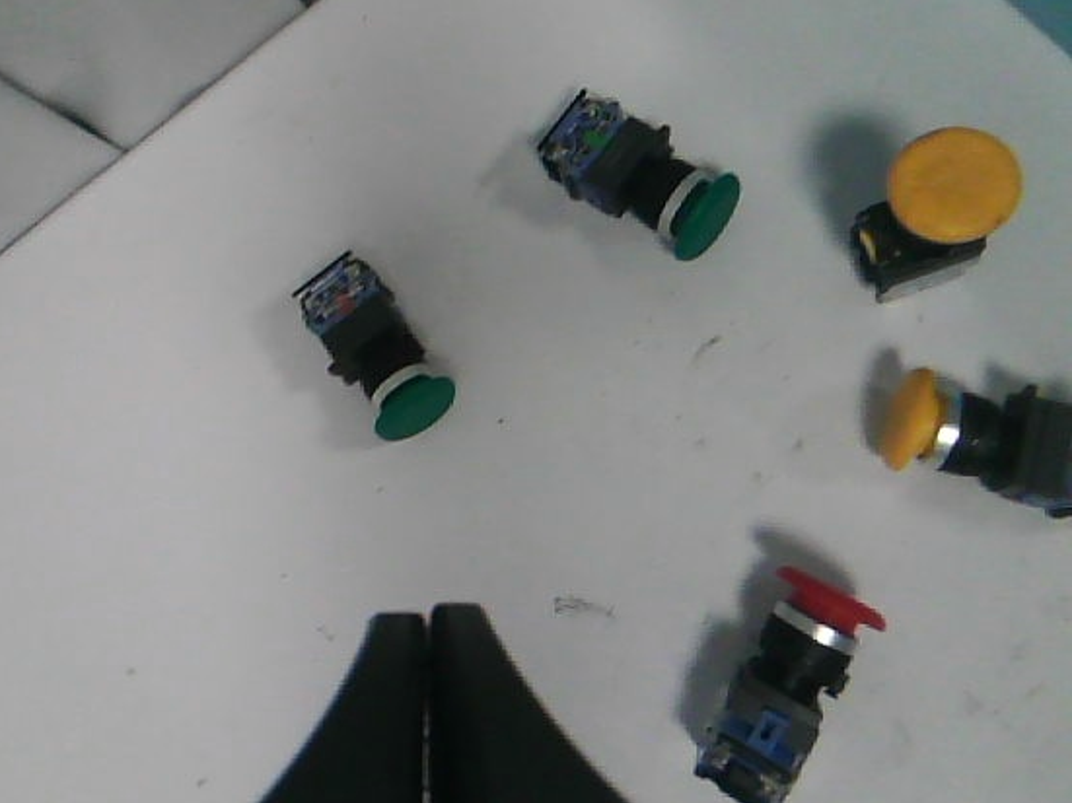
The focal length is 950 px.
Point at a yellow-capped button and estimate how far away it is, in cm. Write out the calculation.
Location: (958, 181)
Opposite edges: (955, 127), (955, 244)
Size in the image = 244 - 127 = 117 px
Real size: about 3.7 cm
Depth = focal length * real size / size in the image = 950 * 3.7 / 117 = 30.0 cm
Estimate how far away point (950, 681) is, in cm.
34.1
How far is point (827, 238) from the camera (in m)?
0.382
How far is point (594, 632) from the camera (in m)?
0.374
